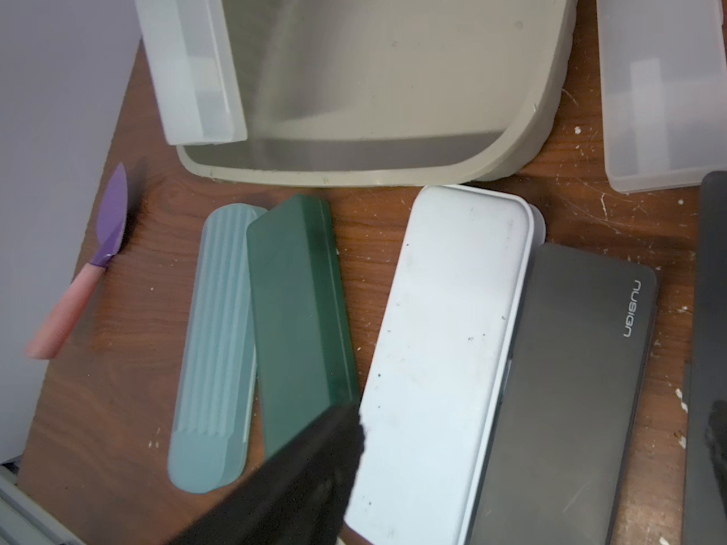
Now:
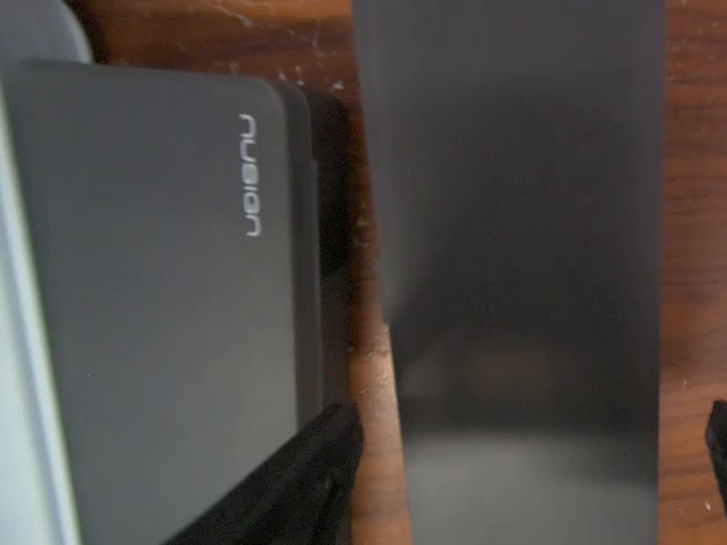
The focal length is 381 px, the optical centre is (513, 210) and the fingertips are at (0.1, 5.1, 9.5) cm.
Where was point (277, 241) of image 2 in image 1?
[637, 340]
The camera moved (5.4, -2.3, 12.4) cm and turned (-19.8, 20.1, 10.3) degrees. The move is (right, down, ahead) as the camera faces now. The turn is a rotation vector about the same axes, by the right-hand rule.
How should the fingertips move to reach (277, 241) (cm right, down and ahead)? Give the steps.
In image 1: (637, 340)
Lens distortion: small
Without the rotation = (637, 340) rotated by (19.8, -20.1, -10.3) degrees = (504, 190)
Parallax in x = 504 - 277 = 227 px
Pixels from centre = 504 - 513 = -9 px
Depth = (focal length × move right - pixels from centre × move ahead) / parallax = (381 × 5.4 - (-9) × 12.4) / 227 = (2057.4 - (-111.6)) / 227 = 2169 / 227 = 9.6 cm
Right of the camera = (x - centre x) × depth / focal length = (277 - 513) × 9.6 / 381 = -5.9 cm
Down from the camera = (y - centre y) × depth / focal length = (241 - 210) × 9.6 / 381 = 0.8 cm
Offset = (right, down, depth) - fingertips = (-5.9, 0.8, 9.6) - (0.1, 5.1, 9.5) = (-6.0, -4.3, 0.1) cm
Between the fingers? no
